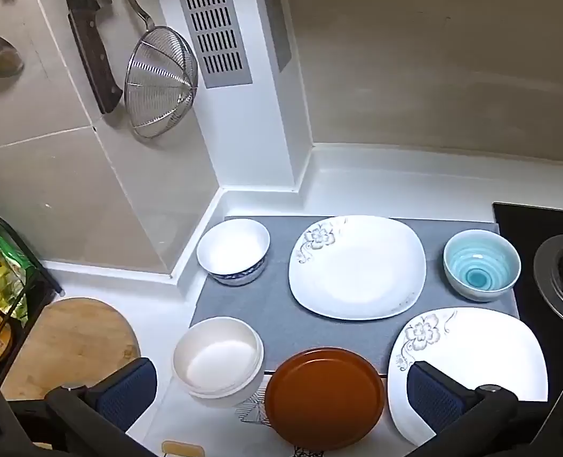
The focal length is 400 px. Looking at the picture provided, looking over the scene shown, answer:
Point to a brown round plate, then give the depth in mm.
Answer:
(325,404), 457 mm

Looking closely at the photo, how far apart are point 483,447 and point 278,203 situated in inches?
26.83

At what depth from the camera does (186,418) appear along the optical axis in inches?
18.48

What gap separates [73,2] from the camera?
0.336 m

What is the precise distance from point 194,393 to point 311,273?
25.4 centimetres

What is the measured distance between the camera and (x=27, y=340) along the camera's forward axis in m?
0.618

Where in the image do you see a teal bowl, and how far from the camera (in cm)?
(481, 264), 56.7 cm

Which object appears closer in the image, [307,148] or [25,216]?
[25,216]

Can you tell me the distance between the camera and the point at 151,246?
56.4 cm

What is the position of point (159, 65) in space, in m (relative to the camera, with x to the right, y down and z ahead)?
(-0.155, -0.213, 0.469)

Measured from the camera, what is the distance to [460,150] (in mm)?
719

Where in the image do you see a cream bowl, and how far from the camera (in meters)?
(218, 364), 0.521 meters

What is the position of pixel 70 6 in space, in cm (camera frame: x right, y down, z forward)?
(-22.1, -24.4, 33.5)

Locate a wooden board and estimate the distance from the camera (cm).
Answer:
(72, 339), 60.1 cm

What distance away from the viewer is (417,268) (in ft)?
1.864

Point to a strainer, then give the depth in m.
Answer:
(160, 81), 0.478 m

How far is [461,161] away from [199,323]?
0.567 metres

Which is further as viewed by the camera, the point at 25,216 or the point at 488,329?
the point at 25,216

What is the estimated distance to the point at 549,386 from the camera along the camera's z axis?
0.413 meters

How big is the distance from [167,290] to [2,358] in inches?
13.92

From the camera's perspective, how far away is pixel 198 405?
1.583 feet

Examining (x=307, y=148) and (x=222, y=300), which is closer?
(x=222, y=300)

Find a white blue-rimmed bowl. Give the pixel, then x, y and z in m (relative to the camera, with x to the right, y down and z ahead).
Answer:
(234, 250), at (-0.074, 0.033, 0.626)
